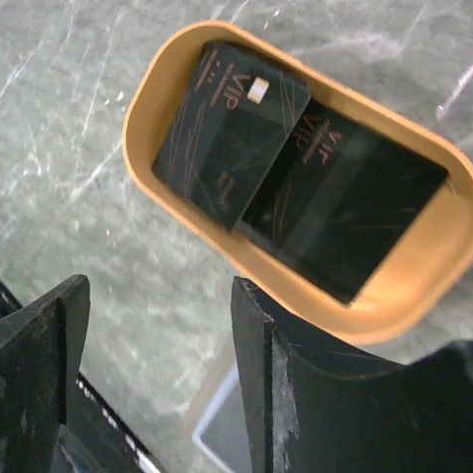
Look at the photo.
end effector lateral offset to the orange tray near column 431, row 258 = 13 cm right.
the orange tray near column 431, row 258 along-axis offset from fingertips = 4 cm.
